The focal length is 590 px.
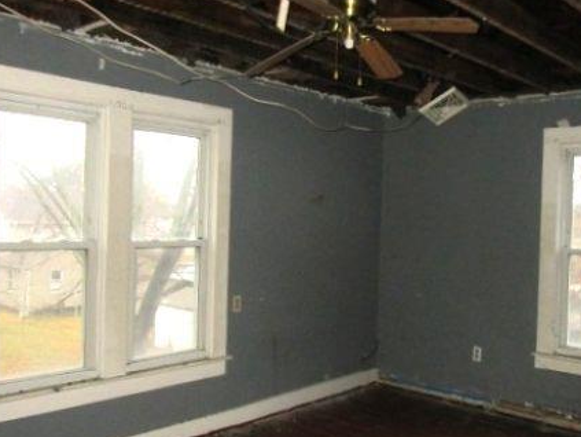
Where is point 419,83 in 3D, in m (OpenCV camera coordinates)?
(0.94, -0.98, 4.23)

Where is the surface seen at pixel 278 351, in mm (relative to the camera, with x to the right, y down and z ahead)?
(-89, 978, 4340)

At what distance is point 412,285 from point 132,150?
8.79ft

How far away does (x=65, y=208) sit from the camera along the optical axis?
328cm

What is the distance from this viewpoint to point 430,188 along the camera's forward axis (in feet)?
16.1

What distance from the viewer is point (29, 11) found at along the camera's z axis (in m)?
2.95

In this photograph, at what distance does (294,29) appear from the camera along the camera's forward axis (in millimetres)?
3050

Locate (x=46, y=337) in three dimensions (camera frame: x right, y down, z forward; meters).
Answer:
(-1.32, 0.64, 3.24)

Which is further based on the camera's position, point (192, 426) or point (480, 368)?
point (480, 368)

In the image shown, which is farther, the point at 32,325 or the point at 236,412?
the point at 236,412

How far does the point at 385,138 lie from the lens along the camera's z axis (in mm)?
5197

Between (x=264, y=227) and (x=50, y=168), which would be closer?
(x=50, y=168)

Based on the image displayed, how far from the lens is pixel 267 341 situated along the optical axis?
4258 mm

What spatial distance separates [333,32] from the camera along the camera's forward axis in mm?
2248

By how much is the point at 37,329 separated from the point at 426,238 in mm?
3055

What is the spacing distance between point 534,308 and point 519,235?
0.55m

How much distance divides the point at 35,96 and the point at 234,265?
1.62 metres

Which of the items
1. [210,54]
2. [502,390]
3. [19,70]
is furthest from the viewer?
[502,390]

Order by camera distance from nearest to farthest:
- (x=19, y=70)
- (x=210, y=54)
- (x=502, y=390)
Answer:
(x=19, y=70) < (x=210, y=54) < (x=502, y=390)

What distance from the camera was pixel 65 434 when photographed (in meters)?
3.20

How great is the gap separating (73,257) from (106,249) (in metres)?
0.18

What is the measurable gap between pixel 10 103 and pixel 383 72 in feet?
6.14

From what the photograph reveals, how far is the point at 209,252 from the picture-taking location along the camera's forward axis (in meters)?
3.90
